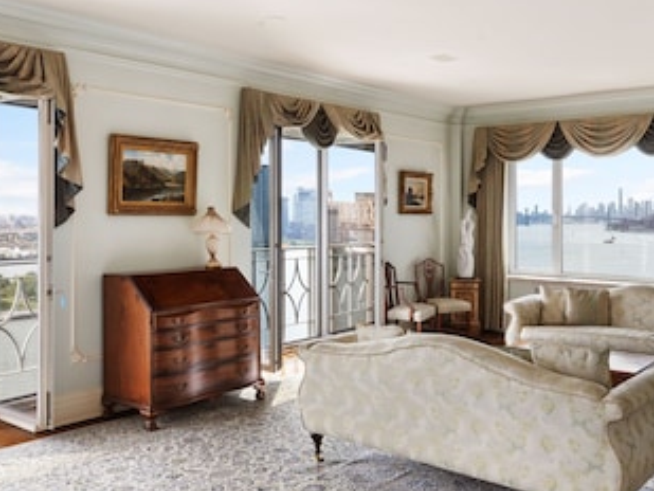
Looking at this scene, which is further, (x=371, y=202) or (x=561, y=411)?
(x=371, y=202)

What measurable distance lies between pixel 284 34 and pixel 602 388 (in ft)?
10.7

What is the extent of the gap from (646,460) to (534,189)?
5284mm

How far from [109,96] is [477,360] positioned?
10.6ft

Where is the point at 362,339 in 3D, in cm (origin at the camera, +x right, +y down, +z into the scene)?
(21, 54, 404)

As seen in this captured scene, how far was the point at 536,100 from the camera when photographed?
7.55 metres

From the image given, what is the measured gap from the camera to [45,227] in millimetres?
4573

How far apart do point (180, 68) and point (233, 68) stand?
1.69 feet

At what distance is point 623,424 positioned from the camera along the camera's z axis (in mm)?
2841

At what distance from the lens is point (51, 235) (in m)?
4.63

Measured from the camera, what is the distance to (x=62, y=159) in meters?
4.62

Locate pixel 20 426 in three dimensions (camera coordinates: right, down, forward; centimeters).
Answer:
(-198, 117, 467)

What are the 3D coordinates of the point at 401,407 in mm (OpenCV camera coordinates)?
(368, 793, 3449)

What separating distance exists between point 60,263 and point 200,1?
1.95 m

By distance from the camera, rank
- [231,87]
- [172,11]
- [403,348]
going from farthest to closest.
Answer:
[231,87]
[172,11]
[403,348]

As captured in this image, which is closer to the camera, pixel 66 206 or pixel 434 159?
pixel 66 206

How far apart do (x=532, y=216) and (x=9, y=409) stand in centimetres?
569

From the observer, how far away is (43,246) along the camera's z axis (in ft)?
15.0

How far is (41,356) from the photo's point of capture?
15.1 feet

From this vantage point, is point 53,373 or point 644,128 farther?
point 644,128

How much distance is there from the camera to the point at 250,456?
406cm

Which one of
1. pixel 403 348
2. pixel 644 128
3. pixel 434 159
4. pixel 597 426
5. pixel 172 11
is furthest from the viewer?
pixel 434 159

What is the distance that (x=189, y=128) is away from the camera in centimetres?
541
